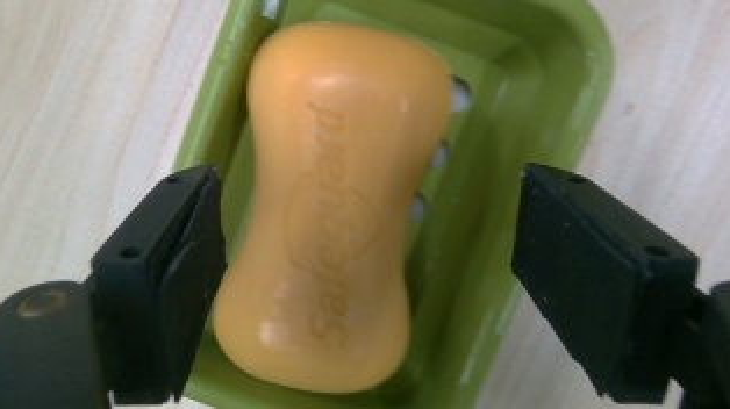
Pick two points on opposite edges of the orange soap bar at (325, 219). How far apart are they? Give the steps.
True size ≈ 8.7 cm
Edges: (293, 386), (364, 26)
Size in pixels = √((364 − 293)² + (386 − 26)²) = 367 px
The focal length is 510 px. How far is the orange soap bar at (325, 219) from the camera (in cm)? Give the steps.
Distance from the camera = focal length × true size ÷ size in pixels = 510 × 8.7 ÷ 367 = 12.1 cm
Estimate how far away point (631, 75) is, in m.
0.152
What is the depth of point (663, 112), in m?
0.152
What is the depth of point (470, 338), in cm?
12.9
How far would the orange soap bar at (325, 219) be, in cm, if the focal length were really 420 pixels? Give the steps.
Distance from the camera = focal length × true size ÷ size in pixels = 420 × 8.7 ÷ 367 = 10.0 cm
